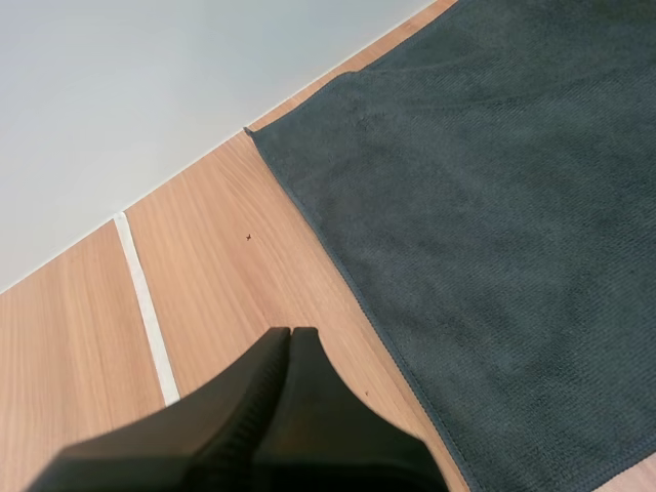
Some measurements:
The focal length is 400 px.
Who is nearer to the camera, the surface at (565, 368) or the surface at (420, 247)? The surface at (565, 368)
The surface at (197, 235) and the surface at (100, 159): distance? 10.5 cm
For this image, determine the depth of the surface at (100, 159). 34.0 cm
